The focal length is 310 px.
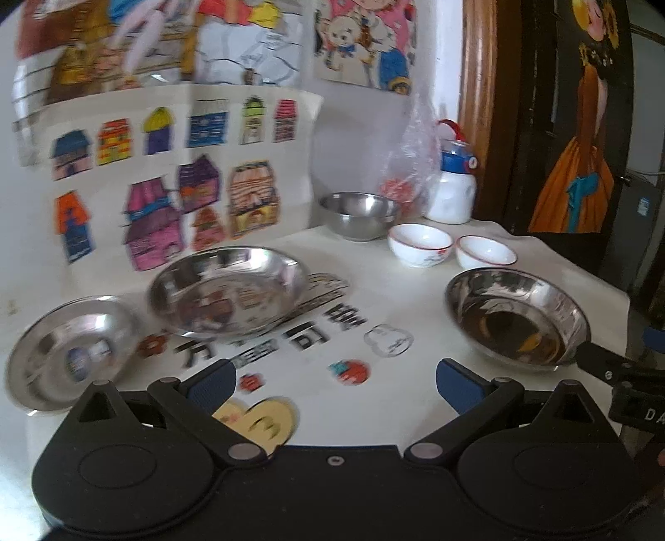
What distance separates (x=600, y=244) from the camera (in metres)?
1.029

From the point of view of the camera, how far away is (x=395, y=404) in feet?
0.710

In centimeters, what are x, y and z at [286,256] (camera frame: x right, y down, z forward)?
(-5.3, -3.4, 33.6)

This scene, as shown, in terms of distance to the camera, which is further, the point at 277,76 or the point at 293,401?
the point at 277,76

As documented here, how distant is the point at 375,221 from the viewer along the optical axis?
423 mm

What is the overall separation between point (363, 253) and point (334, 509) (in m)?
0.396

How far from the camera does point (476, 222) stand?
571mm

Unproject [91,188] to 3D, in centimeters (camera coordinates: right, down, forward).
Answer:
(-26.5, -10.7, 24.9)

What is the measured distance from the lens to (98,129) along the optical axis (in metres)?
0.225

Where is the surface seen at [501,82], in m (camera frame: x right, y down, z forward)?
(0.354, -0.435, 0.484)

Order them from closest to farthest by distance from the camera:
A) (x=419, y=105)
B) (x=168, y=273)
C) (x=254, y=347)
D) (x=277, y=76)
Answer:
(x=254, y=347) → (x=168, y=273) → (x=277, y=76) → (x=419, y=105)

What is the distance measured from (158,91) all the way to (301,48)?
0.684ft

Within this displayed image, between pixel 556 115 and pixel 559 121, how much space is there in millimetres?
26

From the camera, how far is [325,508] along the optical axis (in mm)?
45

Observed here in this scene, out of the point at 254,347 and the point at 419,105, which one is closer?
the point at 254,347

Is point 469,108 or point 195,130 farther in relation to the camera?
point 469,108

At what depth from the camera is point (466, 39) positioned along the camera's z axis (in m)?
0.451

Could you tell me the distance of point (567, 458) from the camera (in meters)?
0.047

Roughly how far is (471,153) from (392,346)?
42.1 cm

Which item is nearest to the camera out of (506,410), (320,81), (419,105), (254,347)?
(506,410)

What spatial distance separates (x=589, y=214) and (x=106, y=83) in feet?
4.609

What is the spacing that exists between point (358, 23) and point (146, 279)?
501mm

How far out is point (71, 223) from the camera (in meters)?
0.246
